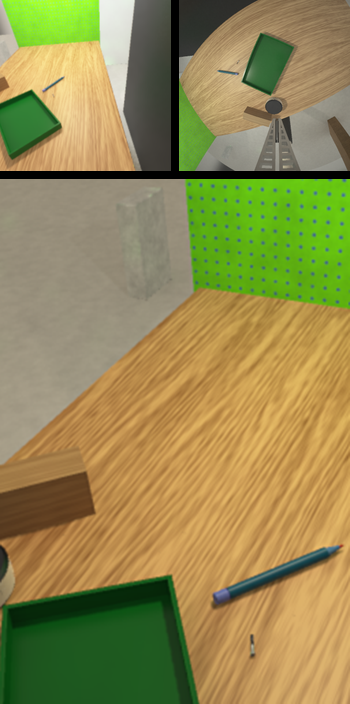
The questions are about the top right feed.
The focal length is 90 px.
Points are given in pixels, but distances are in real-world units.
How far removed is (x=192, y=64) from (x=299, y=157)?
3.040 meters

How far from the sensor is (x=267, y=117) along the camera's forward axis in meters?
0.437

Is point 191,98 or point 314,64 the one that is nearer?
point 314,64

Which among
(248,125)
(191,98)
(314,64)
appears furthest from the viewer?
(191,98)

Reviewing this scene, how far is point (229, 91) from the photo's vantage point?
1.569ft

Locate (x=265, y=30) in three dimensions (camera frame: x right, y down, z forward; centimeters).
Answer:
(-0.1, -24.6, 34.8)

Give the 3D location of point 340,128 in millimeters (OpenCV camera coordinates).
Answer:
(1234, 739, 971)

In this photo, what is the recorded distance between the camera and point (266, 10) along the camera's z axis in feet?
1.031

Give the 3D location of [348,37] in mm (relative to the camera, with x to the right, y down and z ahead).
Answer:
(430, -256, 263)

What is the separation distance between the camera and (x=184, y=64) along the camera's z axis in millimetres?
1541

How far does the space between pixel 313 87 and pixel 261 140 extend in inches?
73.07

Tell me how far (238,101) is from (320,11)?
0.648 m

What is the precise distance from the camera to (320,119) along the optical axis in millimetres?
1344

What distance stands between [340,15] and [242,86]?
25.85 inches

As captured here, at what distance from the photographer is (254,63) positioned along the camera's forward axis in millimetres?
402

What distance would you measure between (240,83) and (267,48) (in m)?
0.217

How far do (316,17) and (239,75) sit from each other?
0.478 meters

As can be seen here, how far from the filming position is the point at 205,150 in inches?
19.90

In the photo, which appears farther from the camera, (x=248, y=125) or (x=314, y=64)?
(x=248, y=125)

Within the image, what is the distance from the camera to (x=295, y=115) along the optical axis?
1.391 m

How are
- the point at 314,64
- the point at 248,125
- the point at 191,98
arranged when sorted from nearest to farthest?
the point at 314,64, the point at 248,125, the point at 191,98

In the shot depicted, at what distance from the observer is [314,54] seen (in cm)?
34.0
